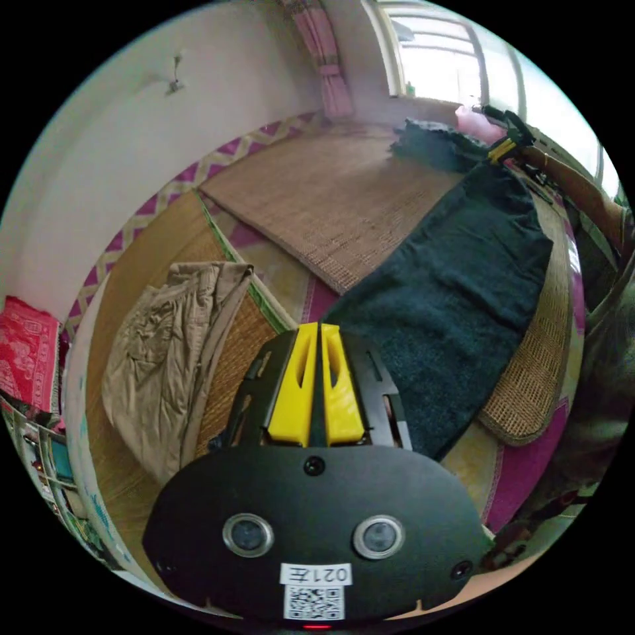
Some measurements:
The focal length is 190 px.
(1) Could you estimate how far the surface at 354,233 is from the camera?
Solution: 13.7 inches
(2) quick q: the surface at 431,423 under 4.6 inches from the cam? (yes/no)
Solution: no
(3) Of the two, the surface at 206,294 and the surface at 483,377, which is closest to the camera?
Solution: the surface at 483,377
(4) checking depth order, the surface at 215,196 or the surface at 280,187 nearer the camera?
Solution: the surface at 280,187
